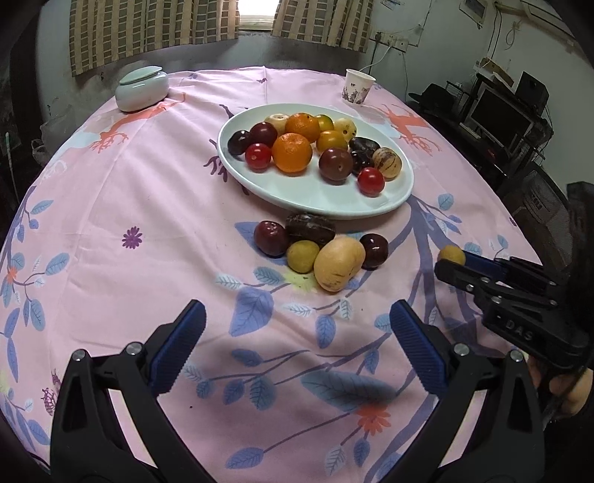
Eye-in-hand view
If only the right half of the picture were kept, would the pale lidded jar be cropped out?
Answer:
yes
Along the camera's left-right direction, which way would the small yellow-brown round fruit at (450, 256) have to move to get farther from the dark brown fruit at (310, 227): right or left?
Answer:
right
Gust hitting the small yellow-brown round fruit at (450, 256) on its outward-facing side: would it move right or left in the photo?
Answer:
left
Suppose wrapping paper unrolled sideways across the frame reached the pale lidded jar first and the small green-yellow fruit at (303, 256) second. Which edge, left or right, did it start at?
Answer:
left
